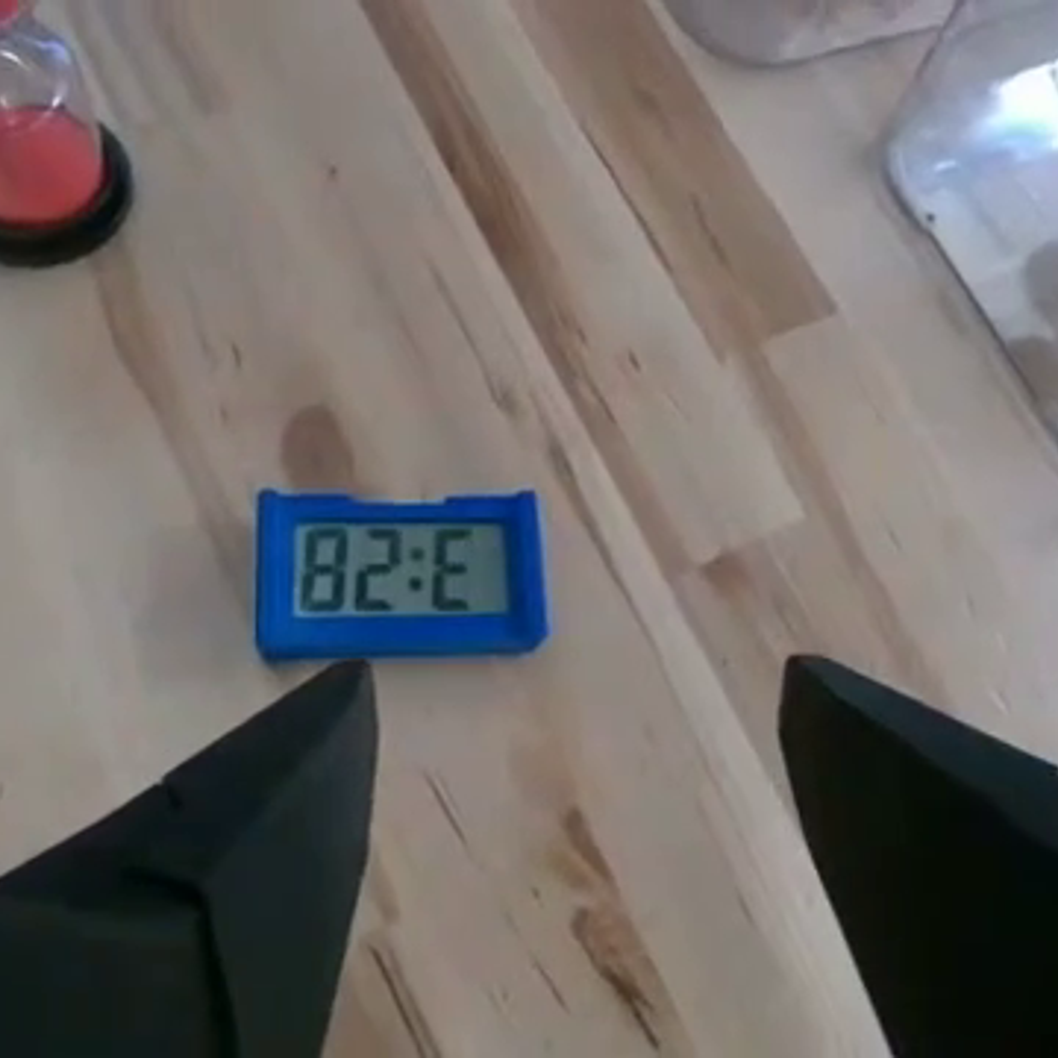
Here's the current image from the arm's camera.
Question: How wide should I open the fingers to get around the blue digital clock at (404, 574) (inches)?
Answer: 1.3 in.

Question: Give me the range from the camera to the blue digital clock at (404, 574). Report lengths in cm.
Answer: 20.8 cm.

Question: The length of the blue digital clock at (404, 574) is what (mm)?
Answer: 62 mm.

